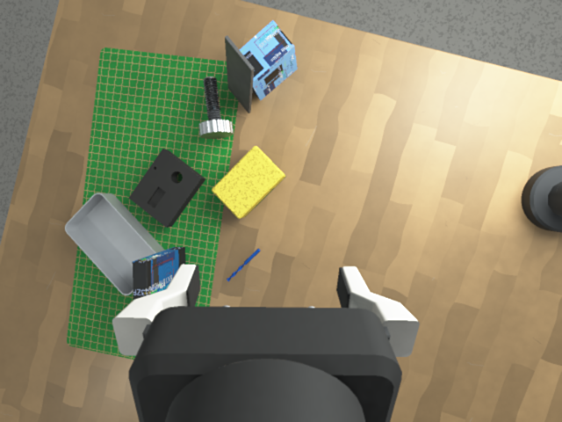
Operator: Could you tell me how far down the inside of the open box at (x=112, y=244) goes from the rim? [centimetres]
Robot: 3
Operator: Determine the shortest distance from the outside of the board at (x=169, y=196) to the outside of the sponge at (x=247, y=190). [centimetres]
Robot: 3
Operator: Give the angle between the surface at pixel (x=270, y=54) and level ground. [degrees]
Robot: 0
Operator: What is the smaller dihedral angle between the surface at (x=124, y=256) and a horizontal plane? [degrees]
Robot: 0
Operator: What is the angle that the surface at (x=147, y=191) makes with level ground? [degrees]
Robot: 0
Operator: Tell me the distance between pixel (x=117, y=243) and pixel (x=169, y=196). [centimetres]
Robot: 12
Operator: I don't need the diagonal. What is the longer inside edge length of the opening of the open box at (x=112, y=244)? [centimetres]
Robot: 14
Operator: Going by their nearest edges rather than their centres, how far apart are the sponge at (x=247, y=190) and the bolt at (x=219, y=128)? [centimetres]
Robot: 4
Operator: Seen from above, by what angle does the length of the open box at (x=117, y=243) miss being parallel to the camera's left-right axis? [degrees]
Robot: 46
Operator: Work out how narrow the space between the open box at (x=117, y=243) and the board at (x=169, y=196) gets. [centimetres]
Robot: 2
